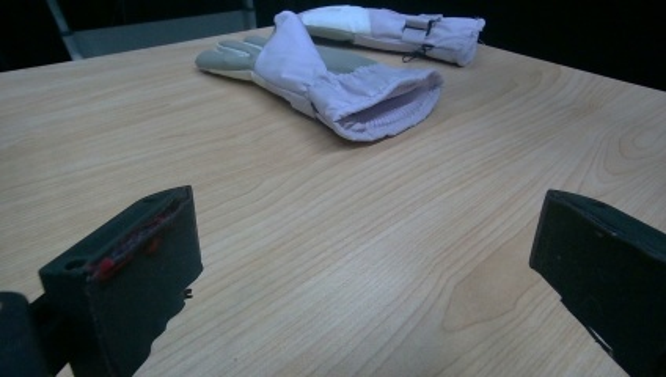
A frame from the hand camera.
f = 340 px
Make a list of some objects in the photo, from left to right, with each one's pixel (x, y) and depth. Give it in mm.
- white glove: [362, 99]; 244 mm
- white glove: [454, 40]; 370 mm

